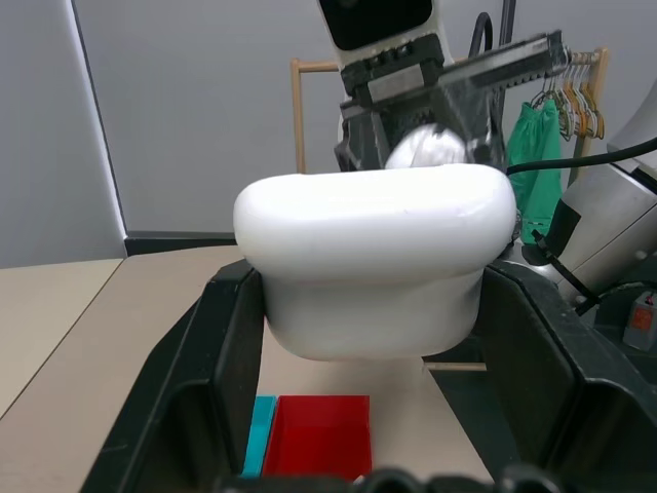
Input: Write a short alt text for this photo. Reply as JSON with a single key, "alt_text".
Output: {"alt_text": "A gripper's dark jaws around a smooth, rounded object, with another robot arm and a clothes rack behind it."}
Input: Compare the depth of the point at (455, 118) and the point at (234, 319). Which is farther?
Output: point at (455, 118)
Input: please estimate depth for the point at (386, 136)
[inches]
Output: 6.4
Input: Which has the larger depth value, the point at (72, 43) or the white case located at (376, 258)?
Output: point at (72, 43)
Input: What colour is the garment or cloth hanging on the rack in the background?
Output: It is green.
Input: Check which of the point at (93, 133) and the point at (301, 290) is farther from the camera.
Output: point at (93, 133)
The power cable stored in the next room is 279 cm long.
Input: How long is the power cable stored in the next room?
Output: The power cable is 279 cm long.
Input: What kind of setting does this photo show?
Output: It shows an indoor robot workspace with a pale tabletop and plain grey walls or panels behind it.
